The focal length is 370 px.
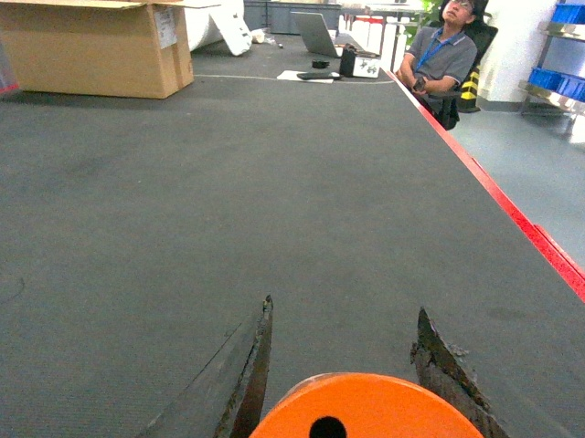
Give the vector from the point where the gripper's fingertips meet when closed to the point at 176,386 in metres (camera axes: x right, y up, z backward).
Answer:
(-0.116, -0.116, -0.220)

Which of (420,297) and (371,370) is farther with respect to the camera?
(420,297)

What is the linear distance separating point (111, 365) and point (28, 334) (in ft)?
0.328

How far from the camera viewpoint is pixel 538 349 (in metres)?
0.371

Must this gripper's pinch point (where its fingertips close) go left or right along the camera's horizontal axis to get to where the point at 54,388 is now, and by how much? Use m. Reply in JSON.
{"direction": "left", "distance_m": 0.220}

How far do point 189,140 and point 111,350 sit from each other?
1.919 feet

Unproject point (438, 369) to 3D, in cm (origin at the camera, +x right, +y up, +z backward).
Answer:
(3.1, -3.2, -8.2)

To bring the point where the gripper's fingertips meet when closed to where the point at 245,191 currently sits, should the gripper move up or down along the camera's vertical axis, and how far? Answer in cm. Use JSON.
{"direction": "up", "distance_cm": 8.7}

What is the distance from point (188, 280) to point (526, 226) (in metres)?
0.510

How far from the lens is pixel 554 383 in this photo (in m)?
0.339

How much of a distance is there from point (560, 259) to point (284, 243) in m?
0.380

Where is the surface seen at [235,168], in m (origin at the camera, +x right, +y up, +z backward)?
(-0.124, 0.117, -0.715)

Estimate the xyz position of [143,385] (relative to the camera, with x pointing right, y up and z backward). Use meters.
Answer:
(-0.136, -0.139, -0.321)

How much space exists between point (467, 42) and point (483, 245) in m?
2.131

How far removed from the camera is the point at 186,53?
1229 millimetres

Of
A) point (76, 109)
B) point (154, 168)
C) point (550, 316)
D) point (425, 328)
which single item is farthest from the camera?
point (76, 109)

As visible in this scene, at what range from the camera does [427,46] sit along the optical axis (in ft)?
7.546

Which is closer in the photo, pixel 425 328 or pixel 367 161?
pixel 425 328

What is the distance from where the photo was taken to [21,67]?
1.081 metres

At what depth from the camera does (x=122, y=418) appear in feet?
0.974

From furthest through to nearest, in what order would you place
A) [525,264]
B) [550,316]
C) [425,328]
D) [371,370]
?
[525,264]
[550,316]
[371,370]
[425,328]

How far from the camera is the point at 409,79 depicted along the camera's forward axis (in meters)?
2.303

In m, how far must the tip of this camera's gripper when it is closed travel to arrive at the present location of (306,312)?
0.307

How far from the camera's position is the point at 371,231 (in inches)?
21.40

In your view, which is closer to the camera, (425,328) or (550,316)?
(425,328)

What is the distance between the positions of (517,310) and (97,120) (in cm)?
98.1

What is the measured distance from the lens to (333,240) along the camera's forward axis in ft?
1.706
